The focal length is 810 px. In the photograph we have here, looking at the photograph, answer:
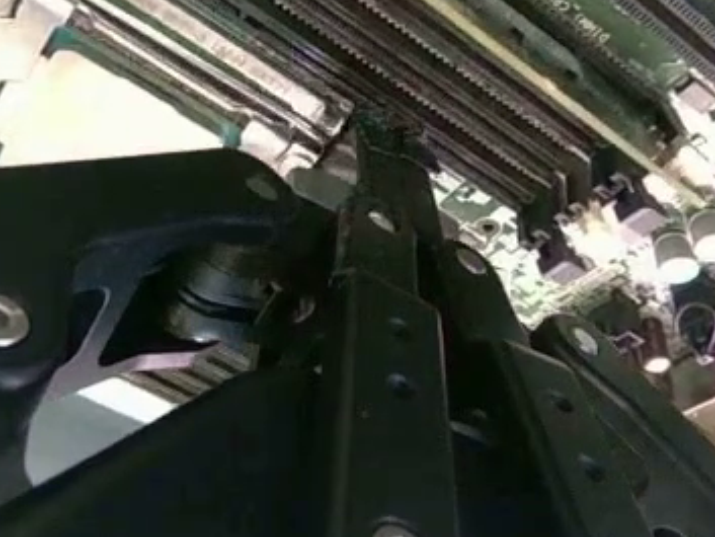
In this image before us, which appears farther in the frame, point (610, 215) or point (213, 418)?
point (610, 215)

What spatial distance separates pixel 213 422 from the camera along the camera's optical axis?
77 mm

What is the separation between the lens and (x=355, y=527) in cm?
6.5

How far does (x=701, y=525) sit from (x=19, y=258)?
0.082m

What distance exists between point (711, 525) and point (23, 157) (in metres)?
0.146

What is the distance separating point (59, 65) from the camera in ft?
0.498

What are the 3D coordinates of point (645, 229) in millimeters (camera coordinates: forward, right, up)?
(154, 54, 7)

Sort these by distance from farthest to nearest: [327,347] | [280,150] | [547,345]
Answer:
[280,150] → [547,345] → [327,347]

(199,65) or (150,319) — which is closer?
(150,319)

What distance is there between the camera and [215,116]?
15.9 cm

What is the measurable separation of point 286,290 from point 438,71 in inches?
2.37

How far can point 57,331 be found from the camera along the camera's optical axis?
7.3 cm

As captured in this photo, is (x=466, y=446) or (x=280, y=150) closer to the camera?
(x=466, y=446)

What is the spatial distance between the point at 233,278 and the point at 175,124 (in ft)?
0.210

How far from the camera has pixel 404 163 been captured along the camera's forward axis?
0.143 meters

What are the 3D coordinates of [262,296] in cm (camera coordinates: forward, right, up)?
(11.0, -1.3, -0.4)

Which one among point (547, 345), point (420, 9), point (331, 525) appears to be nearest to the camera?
point (331, 525)

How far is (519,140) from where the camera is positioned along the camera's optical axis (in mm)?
158

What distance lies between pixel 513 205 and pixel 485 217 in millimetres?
12

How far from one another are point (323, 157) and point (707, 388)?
11.1 cm

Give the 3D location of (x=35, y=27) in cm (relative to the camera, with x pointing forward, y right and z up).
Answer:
(14.6, -6.1, 4.6)

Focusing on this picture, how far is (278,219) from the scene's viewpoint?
0.107 meters

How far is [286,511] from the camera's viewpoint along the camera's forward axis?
0.072 meters
